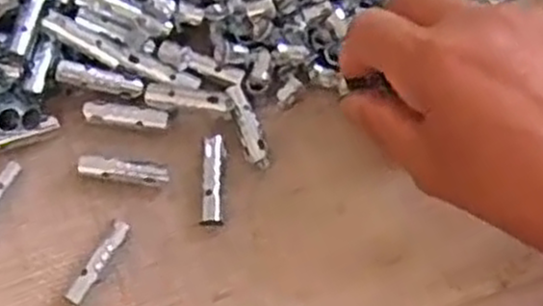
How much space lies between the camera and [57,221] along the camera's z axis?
32.5 centimetres

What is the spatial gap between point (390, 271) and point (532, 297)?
57 mm

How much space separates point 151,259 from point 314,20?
5.04 inches

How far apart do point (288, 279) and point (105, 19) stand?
0.142 metres

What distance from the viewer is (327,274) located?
1.041ft

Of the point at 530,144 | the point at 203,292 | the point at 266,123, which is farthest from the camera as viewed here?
the point at 266,123

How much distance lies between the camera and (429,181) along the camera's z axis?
0.302 m

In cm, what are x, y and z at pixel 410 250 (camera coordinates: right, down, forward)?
(5.5, 3.9, 31.9)

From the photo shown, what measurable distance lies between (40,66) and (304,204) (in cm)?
13.1

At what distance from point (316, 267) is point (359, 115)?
6.8 cm

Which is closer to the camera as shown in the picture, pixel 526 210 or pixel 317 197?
pixel 526 210

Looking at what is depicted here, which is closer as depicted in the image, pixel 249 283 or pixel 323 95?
pixel 249 283

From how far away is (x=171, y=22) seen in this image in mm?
347

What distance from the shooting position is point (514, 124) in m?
0.265

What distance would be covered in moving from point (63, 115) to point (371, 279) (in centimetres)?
15.3

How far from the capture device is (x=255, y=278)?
12.55 inches

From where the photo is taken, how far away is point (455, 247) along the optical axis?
1.046ft

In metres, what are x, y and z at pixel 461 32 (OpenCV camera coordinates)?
(0.065, -0.042, 0.273)

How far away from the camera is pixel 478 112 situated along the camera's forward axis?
10.52 inches

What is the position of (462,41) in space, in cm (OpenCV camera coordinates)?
(6.5, -3.8, 27.0)

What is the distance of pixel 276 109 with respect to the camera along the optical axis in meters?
0.350

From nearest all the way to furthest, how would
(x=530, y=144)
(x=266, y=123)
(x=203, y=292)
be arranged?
1. (x=530, y=144)
2. (x=203, y=292)
3. (x=266, y=123)

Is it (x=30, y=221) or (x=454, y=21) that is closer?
(x=454, y=21)
